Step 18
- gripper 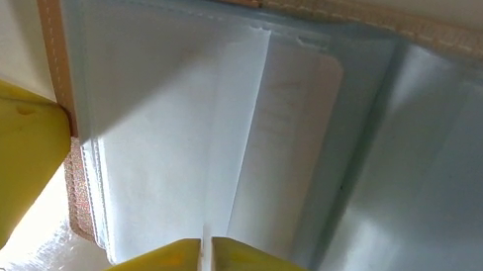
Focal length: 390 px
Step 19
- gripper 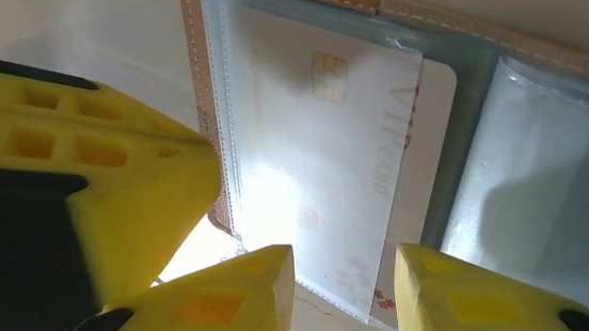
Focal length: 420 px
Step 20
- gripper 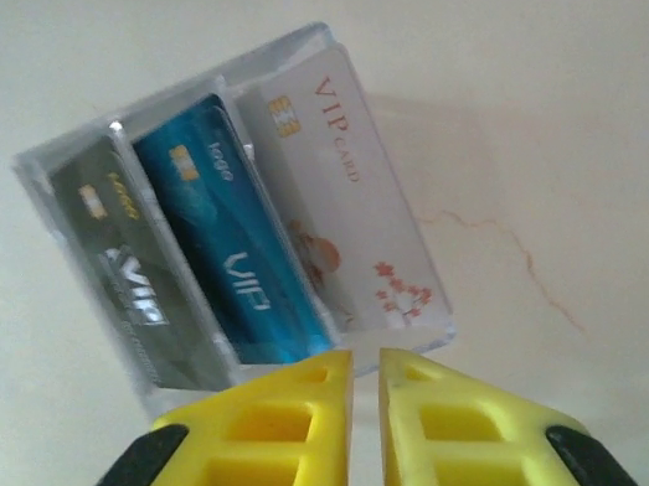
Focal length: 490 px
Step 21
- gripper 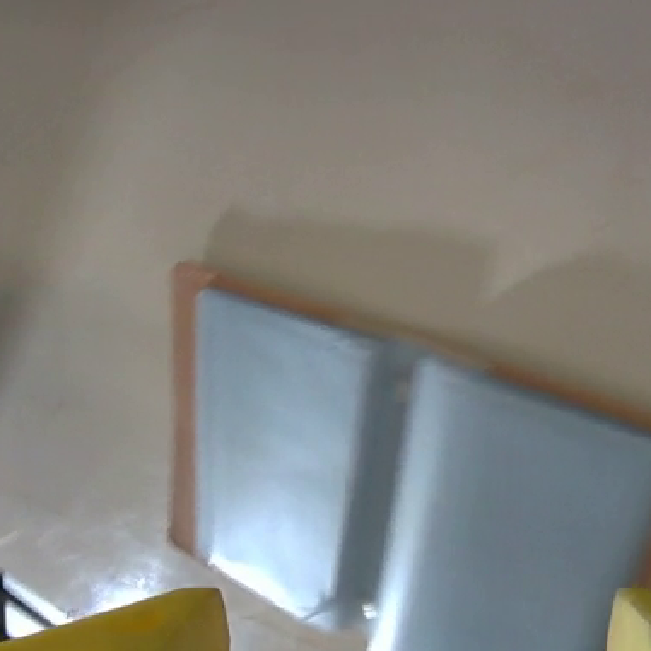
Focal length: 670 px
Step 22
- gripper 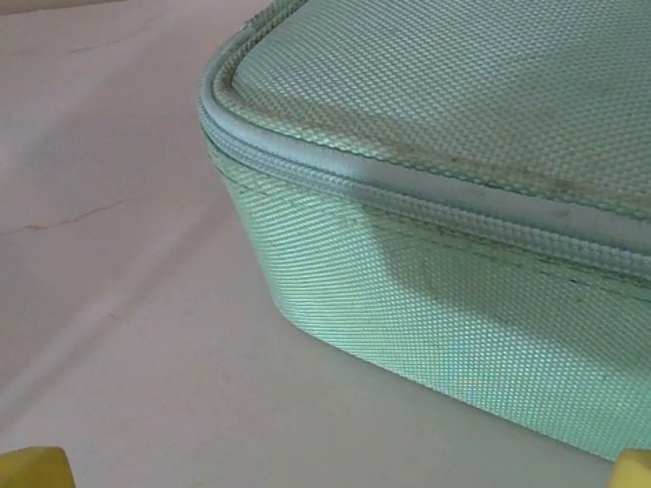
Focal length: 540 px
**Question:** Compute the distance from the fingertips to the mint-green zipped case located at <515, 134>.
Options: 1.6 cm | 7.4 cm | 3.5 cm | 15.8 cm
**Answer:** 7.4 cm

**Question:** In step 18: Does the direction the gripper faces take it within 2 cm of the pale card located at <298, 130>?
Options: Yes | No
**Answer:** No

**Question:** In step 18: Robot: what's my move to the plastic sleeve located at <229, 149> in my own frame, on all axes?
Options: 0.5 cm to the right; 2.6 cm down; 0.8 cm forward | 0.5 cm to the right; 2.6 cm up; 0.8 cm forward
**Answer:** 0.5 cm to the right; 2.6 cm up; 0.8 cm forward

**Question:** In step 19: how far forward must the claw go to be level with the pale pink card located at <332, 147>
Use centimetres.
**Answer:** 2.1 cm

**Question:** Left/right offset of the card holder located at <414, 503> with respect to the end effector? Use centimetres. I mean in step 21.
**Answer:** 0.1 cm to the left

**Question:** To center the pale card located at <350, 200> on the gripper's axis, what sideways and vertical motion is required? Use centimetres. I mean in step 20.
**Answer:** 0.5 cm to the left; 0.6 cm up

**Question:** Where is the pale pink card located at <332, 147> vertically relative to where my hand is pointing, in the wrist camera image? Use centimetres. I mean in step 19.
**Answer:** 1.8 cm up

